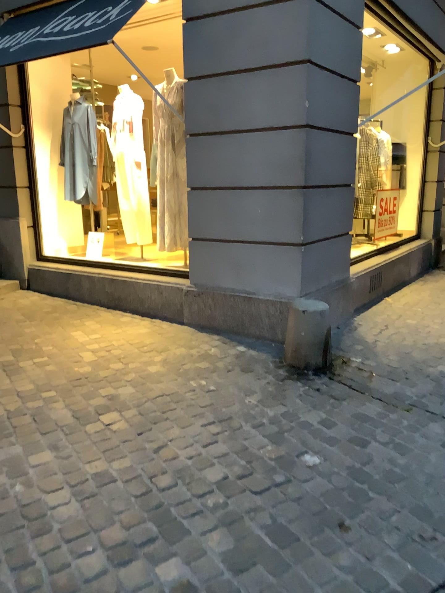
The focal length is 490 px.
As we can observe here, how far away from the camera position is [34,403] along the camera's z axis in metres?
2.79

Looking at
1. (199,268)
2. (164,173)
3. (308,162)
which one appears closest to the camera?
(308,162)

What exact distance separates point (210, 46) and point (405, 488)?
3168 millimetres

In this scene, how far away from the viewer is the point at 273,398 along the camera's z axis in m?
2.91

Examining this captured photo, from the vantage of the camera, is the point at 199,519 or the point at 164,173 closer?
the point at 199,519

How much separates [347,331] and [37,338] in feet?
8.18

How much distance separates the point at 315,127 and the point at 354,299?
169 centimetres

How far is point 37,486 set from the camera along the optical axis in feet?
6.83

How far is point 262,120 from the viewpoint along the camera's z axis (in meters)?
3.52

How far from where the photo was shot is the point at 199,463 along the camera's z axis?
2.26 metres

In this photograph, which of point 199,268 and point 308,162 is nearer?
point 308,162

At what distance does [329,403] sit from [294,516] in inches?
39.9

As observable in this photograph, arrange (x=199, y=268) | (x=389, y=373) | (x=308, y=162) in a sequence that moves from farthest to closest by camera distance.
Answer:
(x=199, y=268), (x=308, y=162), (x=389, y=373)

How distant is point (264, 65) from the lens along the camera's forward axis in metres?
3.44

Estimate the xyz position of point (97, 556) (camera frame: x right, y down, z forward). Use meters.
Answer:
(-0.43, 0.92, 1.72)

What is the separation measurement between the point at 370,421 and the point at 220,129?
7.69 feet

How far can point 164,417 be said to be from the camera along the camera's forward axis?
267 cm

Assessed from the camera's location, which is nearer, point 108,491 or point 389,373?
point 108,491

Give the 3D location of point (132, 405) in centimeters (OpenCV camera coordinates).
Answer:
(-50, 65, 278)

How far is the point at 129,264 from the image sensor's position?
15.7 feet

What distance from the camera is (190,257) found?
412 centimetres

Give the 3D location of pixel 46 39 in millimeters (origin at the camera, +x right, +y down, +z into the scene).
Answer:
(-1336, -1912, 3768)

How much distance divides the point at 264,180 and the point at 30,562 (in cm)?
276
